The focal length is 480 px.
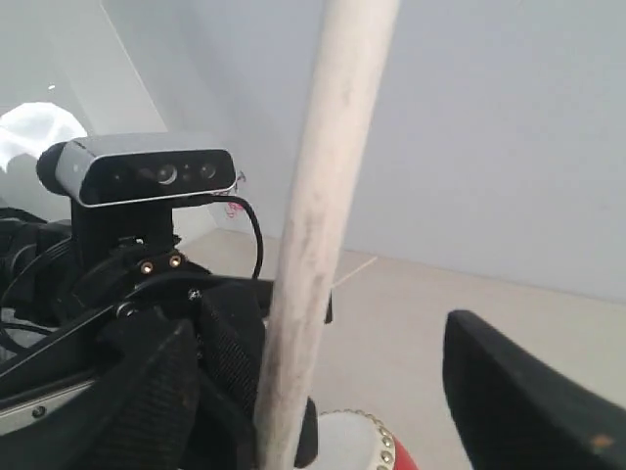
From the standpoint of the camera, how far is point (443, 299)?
72.5cm

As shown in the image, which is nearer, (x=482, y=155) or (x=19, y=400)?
(x=19, y=400)

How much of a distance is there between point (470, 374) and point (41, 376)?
165 millimetres

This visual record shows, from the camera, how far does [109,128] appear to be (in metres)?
1.18

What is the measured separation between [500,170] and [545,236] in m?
0.10

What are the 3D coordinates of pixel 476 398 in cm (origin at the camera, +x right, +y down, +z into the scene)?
(2.7, 2.9, 7.9)

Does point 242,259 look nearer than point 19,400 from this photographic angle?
No

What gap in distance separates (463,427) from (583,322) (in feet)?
1.86

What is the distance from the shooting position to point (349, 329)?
75.6cm

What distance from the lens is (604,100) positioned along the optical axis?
46.9cm

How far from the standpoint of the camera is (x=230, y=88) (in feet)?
3.28

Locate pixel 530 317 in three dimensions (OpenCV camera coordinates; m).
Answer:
(0.271, 0.125, 0.602)

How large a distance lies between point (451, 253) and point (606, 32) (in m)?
0.41

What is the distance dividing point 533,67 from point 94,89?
1.00m

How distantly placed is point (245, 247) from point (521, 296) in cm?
71.9

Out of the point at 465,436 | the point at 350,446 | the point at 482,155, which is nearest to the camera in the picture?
the point at 465,436

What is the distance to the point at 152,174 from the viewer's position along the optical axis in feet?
0.73

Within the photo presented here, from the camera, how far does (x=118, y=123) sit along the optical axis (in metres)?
1.20

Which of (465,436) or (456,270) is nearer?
(465,436)

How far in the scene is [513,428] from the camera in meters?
0.07

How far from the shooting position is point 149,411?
77 millimetres

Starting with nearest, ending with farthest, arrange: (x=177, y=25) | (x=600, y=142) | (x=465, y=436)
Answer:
1. (x=465, y=436)
2. (x=600, y=142)
3. (x=177, y=25)

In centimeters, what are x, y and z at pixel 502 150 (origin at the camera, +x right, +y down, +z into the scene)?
(23.5, -8.2, 59.7)
